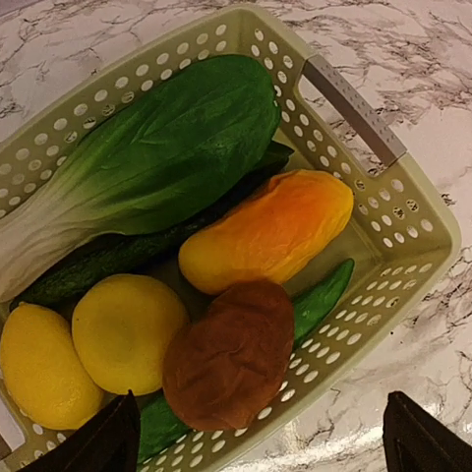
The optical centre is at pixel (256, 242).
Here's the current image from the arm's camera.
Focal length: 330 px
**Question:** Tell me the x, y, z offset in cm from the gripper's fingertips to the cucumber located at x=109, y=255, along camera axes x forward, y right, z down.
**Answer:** 10.3, -9.4, -4.5

